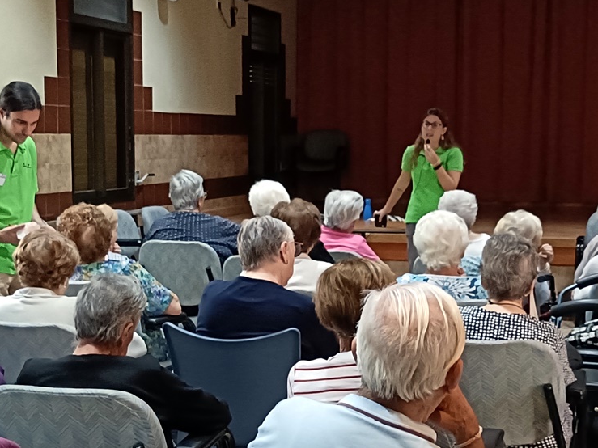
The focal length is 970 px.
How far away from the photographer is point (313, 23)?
11.6 meters

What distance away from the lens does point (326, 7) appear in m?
11.6

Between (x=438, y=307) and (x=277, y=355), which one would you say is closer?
(x=438, y=307)

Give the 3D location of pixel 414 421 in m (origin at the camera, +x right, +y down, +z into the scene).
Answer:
(0.19, 0.32, 1.58)

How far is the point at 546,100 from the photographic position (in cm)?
1125

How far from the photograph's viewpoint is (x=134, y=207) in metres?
8.10

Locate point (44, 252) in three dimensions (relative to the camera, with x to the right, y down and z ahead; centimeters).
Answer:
(-81, 9, 309)

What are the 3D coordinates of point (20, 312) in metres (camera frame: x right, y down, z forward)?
(-0.89, 0.28, 3.07)

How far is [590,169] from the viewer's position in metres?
11.1

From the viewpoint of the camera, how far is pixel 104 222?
12.0 feet

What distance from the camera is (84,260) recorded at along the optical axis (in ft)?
12.1

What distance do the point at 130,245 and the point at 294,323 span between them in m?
3.23

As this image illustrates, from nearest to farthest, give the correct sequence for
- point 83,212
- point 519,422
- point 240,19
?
point 519,422, point 83,212, point 240,19

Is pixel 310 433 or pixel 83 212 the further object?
pixel 83 212

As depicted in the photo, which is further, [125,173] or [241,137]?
[241,137]

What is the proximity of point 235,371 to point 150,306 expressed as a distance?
0.90 metres

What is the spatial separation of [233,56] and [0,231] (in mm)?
6099

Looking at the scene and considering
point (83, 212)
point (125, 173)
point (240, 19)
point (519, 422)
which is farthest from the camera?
point (240, 19)

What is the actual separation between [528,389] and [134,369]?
1.07 metres

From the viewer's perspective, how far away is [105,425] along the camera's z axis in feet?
6.99

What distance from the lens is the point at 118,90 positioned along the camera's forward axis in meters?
7.89

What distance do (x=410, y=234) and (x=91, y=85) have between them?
2.88 meters

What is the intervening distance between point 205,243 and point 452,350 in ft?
11.4
